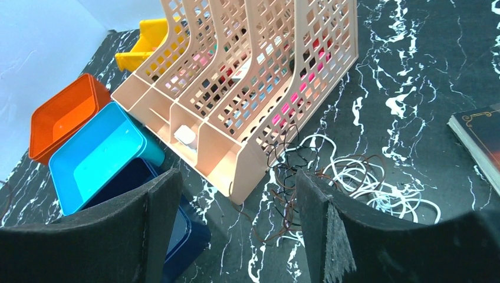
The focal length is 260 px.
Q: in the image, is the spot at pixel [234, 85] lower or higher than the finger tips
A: higher
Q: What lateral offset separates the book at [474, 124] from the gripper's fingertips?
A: 27.7 centimetres right
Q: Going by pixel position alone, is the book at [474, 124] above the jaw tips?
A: yes
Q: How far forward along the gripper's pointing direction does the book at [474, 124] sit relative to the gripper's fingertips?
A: 12.6 centimetres
